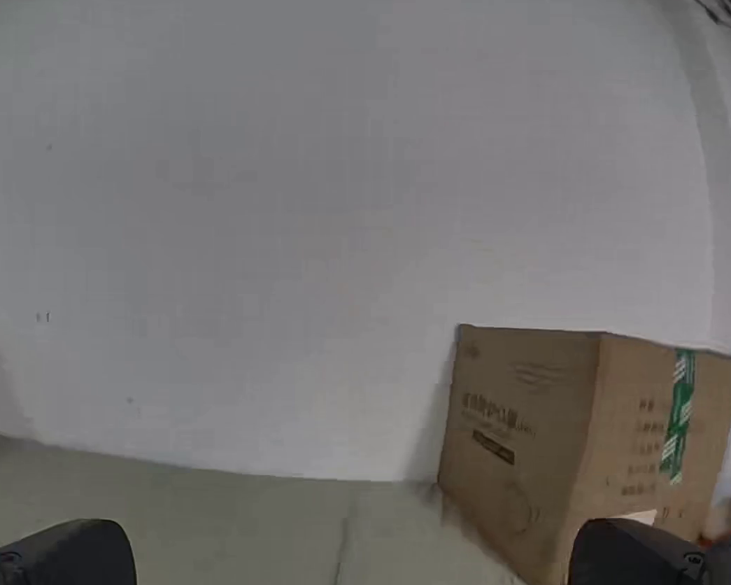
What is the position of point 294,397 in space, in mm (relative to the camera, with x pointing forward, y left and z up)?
(1061, 196, -288)

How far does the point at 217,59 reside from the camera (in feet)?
3.533

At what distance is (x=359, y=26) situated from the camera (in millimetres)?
1164

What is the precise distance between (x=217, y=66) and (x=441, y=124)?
2.382ft

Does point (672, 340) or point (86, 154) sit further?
point (672, 340)

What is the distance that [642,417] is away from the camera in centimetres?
59.0

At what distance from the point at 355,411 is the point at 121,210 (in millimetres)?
895

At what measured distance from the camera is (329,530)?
74.5 centimetres

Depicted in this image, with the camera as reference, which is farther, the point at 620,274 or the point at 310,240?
the point at 620,274

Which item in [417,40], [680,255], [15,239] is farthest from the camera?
[680,255]

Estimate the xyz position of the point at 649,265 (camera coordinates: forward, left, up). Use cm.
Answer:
(130.6, -110.5, 13.5)

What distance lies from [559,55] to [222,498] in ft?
6.073

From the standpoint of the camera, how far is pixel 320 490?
0.961 meters

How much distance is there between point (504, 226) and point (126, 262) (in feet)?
3.723

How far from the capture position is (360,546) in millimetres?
690

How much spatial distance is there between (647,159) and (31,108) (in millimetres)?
2294

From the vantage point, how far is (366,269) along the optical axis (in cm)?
112.4

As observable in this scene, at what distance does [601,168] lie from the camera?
1.280 m

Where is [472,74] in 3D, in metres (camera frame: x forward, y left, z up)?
(1.214, -0.366, 0.750)

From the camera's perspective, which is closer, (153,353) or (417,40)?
(153,353)

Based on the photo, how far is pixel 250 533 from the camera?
677 mm

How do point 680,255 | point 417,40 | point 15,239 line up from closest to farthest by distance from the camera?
point 15,239 → point 417,40 → point 680,255

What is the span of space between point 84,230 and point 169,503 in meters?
0.802
